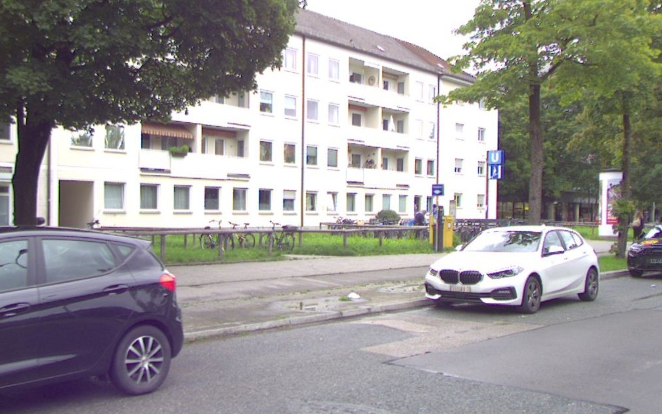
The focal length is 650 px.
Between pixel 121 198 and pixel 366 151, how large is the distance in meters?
22.8

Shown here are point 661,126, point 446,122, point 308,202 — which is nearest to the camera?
point 661,126

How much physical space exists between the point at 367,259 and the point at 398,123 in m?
35.4

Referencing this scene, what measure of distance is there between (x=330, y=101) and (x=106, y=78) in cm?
3203

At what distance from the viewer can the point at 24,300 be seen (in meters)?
4.70

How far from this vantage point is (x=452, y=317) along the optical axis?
1065 centimetres

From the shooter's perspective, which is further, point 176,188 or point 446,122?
point 446,122

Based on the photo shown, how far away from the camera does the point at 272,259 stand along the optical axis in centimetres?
1821

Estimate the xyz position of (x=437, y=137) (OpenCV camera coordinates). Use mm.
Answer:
(8475, -5437, 55866)

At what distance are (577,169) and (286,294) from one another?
61922 mm

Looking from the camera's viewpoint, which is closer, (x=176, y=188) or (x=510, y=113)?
(x=176, y=188)

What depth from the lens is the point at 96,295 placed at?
5.17 m

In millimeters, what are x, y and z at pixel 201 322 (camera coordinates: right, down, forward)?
(-1791, 1542, 8892)

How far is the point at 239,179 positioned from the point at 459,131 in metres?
26.8

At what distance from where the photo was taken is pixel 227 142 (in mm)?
39157

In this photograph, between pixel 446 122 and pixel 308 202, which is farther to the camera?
pixel 446 122

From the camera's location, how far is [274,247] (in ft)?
76.1

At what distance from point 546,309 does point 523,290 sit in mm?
532

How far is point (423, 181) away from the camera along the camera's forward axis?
54276 millimetres

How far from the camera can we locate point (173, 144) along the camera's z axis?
36442 millimetres

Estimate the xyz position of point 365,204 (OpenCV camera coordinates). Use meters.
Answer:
(2.35, -0.22, 48.07)

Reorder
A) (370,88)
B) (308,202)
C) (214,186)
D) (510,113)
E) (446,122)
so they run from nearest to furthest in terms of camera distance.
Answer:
(214,186), (308,202), (370,88), (446,122), (510,113)

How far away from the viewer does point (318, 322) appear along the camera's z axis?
9.90 m
